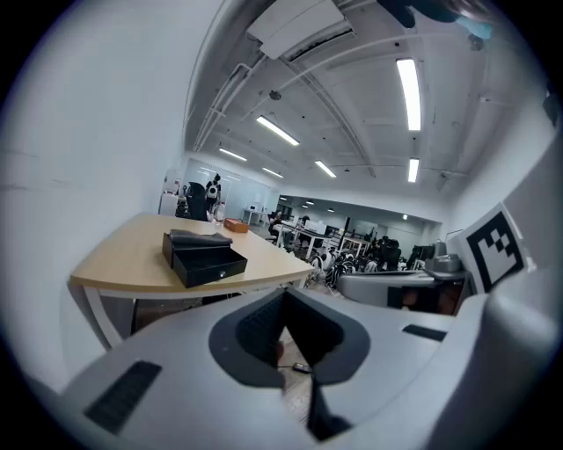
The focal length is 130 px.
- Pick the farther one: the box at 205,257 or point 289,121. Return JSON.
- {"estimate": "point 289,121"}
